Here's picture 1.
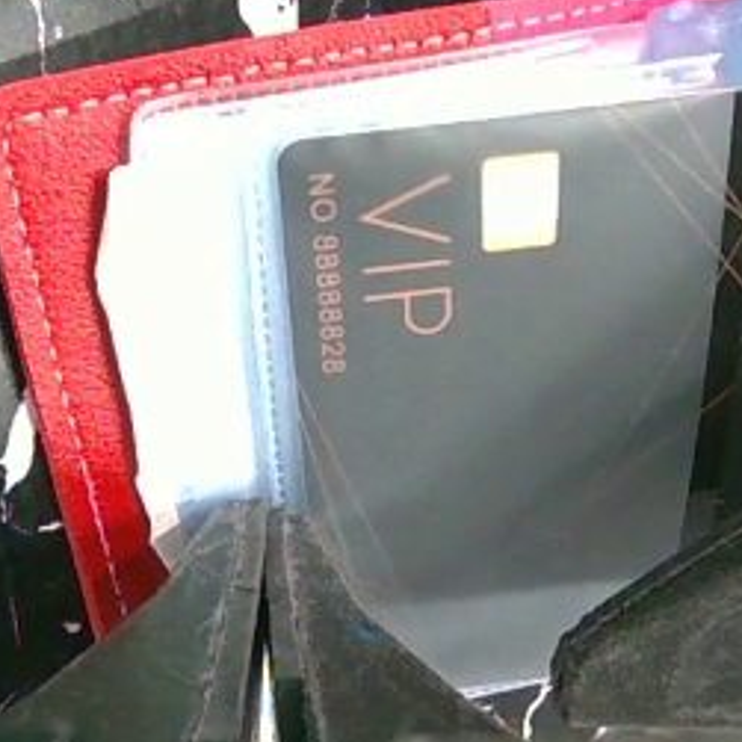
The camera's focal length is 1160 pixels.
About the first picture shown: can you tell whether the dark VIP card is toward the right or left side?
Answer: right
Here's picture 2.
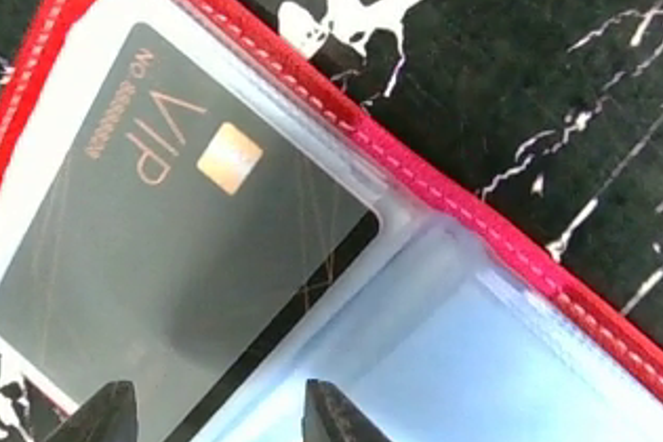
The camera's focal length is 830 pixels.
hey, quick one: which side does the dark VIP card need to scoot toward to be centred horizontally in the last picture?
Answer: right
